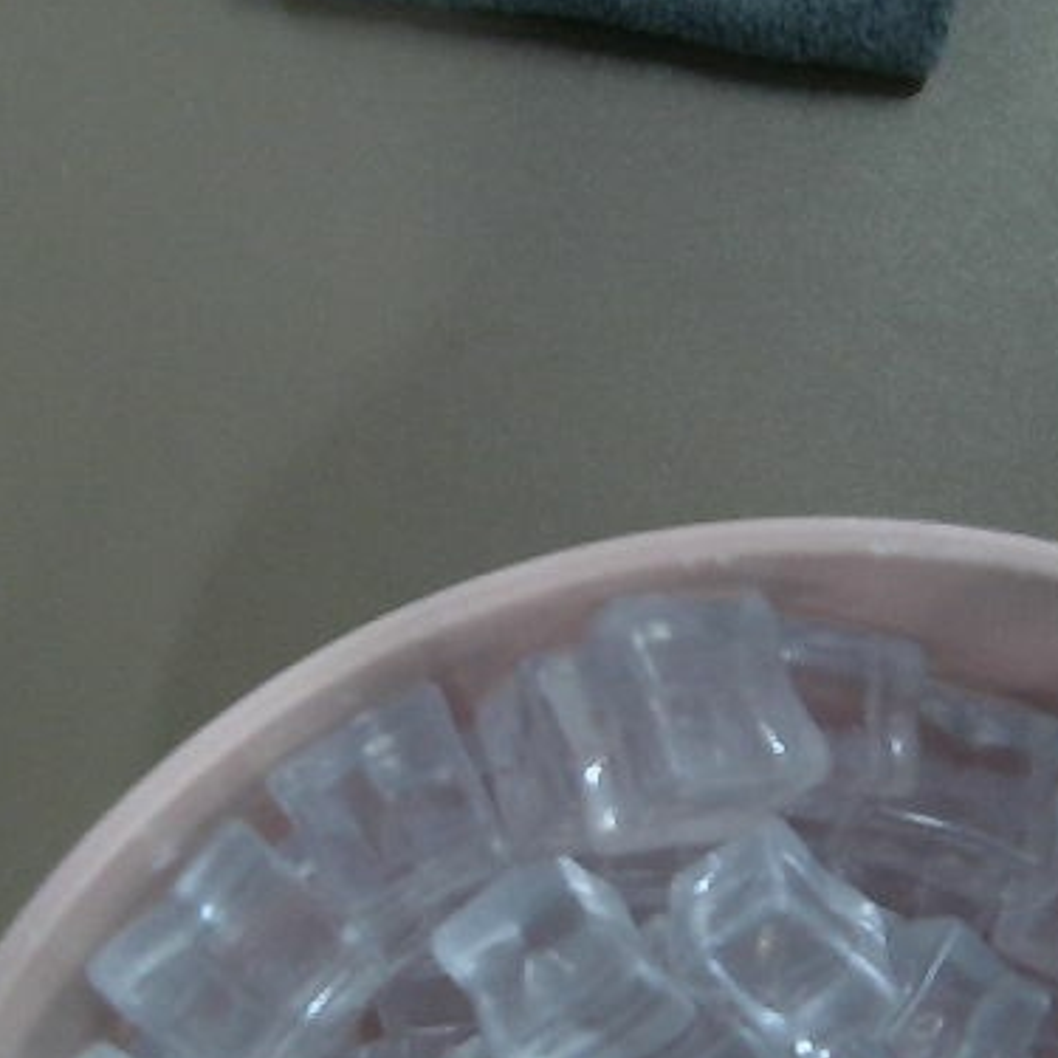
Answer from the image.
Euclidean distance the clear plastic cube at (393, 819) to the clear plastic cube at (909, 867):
6.7 cm.
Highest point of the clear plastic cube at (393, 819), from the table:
8.5 cm.
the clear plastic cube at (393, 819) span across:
2.3 cm.
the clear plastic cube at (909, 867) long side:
2.4 cm.
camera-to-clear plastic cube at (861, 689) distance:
15.7 cm.
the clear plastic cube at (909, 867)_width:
1.3 cm.
